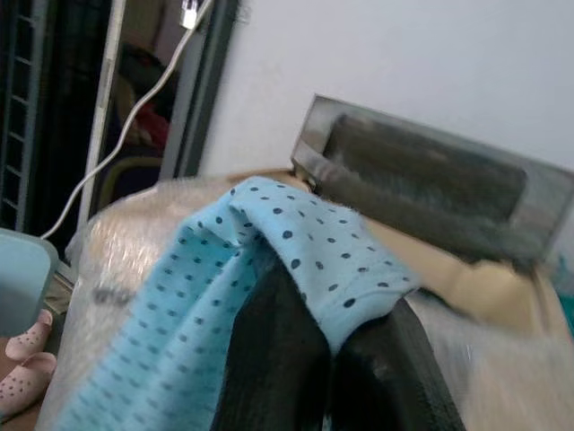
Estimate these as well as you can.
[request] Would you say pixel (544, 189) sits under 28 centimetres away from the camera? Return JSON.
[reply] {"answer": false}
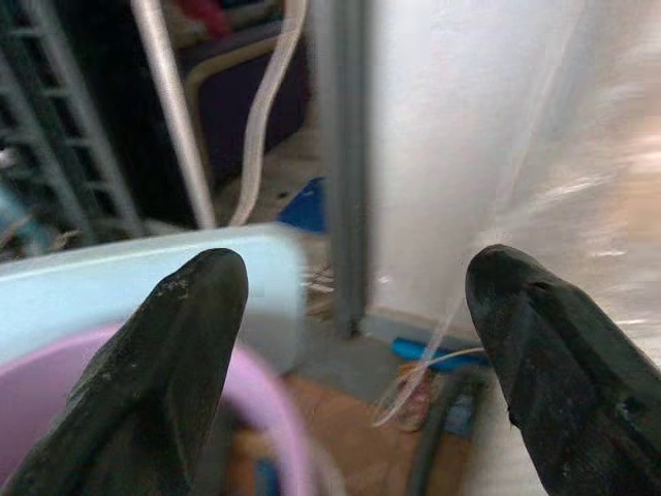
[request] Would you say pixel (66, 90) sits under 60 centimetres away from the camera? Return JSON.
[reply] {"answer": false}
